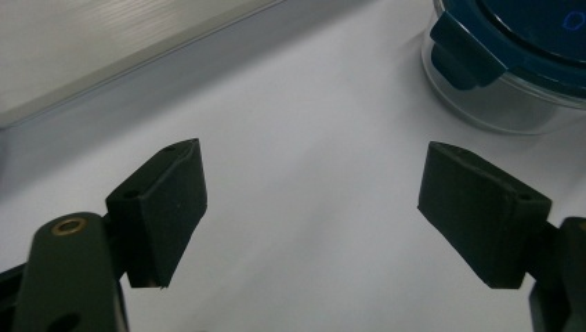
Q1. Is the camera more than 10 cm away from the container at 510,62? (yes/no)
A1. yes

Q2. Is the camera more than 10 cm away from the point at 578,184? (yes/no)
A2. yes

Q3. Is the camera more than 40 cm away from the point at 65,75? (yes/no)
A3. no

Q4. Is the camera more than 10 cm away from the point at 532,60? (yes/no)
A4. yes

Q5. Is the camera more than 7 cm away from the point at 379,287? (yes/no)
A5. yes

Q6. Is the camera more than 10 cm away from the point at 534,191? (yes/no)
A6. no

